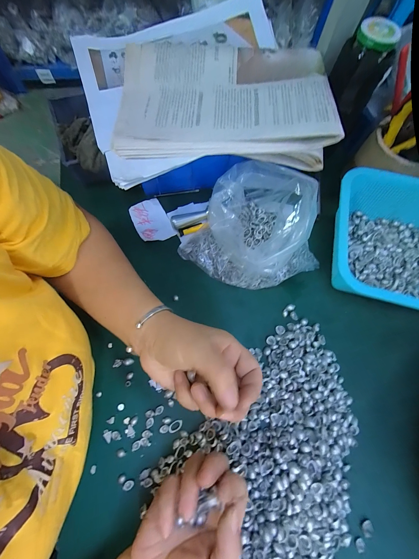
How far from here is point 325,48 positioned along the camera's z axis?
1.082ft

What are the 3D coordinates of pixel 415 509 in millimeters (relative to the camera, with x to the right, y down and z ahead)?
(244, 272, 276)

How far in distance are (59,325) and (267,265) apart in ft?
0.83

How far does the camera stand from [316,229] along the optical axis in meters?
0.37

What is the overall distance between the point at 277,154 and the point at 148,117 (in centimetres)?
17.3

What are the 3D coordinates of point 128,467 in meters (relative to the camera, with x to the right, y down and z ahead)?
(-0.091, 0.211, 0.263)

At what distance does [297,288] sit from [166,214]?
233 millimetres

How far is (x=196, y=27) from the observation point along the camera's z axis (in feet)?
1.19

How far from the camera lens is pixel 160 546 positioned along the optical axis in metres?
0.19

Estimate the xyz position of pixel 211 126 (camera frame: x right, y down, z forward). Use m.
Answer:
(0.002, -0.190, 0.290)

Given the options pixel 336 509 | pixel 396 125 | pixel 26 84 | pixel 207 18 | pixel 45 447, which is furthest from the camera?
pixel 26 84

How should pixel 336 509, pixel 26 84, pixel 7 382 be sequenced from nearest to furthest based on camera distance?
pixel 7 382
pixel 336 509
pixel 26 84

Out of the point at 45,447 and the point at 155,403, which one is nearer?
the point at 45,447

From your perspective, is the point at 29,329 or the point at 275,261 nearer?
the point at 29,329

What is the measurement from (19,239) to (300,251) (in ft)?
1.07

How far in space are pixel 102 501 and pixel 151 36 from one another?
0.63 meters

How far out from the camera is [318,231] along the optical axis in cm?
37.4

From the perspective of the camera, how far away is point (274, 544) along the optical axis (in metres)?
0.23

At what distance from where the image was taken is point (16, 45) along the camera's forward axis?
69.25 inches

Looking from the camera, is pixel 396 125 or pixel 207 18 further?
pixel 207 18

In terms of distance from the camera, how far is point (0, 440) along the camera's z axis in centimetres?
16.0

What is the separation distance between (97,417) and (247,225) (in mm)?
310

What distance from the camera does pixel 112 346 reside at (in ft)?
1.00
